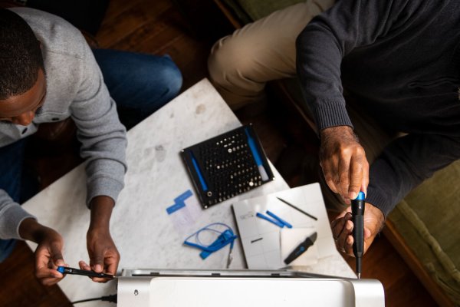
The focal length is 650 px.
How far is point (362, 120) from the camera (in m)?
1.790
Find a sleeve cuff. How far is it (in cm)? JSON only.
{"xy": [331, 115], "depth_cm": 137.7}
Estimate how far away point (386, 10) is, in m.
1.410
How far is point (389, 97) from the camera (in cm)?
158.6
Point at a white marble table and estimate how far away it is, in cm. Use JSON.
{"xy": [152, 199], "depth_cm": 154.0}
